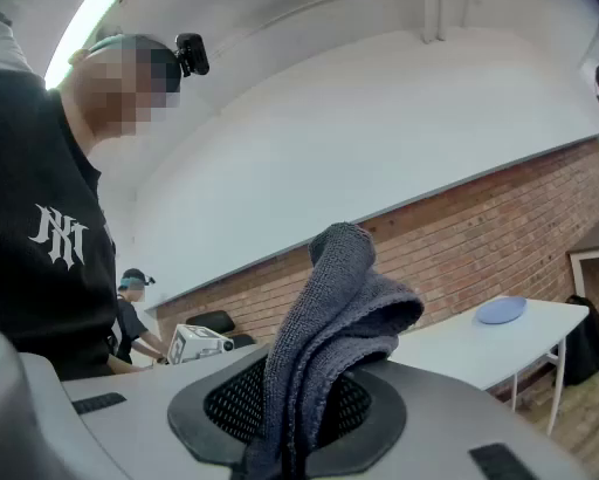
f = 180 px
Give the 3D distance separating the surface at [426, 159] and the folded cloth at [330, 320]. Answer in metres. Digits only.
1.158
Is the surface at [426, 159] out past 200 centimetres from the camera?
No.
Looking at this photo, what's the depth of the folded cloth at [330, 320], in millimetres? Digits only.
74
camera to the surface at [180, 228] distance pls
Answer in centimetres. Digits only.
139.7
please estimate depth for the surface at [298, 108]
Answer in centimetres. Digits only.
121.8
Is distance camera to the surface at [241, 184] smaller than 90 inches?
Yes.
